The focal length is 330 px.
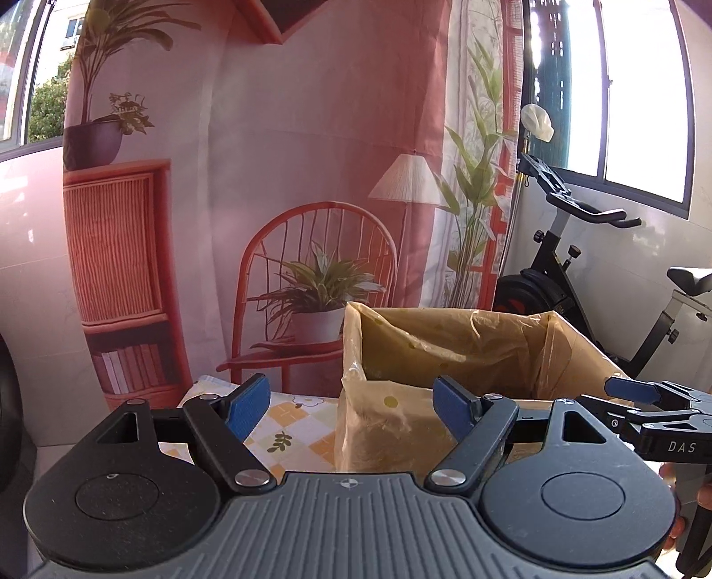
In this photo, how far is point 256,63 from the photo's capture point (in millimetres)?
484

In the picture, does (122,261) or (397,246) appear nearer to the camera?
(122,261)

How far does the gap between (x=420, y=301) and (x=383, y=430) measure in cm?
74.2

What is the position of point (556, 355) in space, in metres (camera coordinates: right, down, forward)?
(0.283, 0.074, 0.387)

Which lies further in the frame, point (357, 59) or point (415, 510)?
point (357, 59)

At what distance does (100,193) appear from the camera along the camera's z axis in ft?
1.402

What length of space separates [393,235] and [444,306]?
13.53 inches

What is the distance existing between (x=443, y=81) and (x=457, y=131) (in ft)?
0.485

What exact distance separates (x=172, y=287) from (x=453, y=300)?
2.690 feet

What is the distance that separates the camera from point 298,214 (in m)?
0.654

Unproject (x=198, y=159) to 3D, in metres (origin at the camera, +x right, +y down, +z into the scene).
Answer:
(-0.265, -0.249, 0.505)

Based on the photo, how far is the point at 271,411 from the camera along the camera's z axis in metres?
0.524

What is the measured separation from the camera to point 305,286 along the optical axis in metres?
0.726

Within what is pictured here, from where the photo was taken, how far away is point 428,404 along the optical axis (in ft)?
0.763

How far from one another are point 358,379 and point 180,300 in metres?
0.471

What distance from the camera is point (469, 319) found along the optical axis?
42.1 cm

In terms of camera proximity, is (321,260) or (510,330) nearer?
(510,330)

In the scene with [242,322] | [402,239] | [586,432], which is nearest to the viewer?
[586,432]

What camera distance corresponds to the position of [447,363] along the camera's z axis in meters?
0.419

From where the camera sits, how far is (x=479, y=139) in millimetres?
841

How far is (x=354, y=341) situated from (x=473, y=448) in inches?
10.01

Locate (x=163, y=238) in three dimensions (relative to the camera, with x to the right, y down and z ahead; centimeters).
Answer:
(-33.1, -11.2, 51.9)

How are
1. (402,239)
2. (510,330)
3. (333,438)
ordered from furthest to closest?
(402,239) > (333,438) > (510,330)
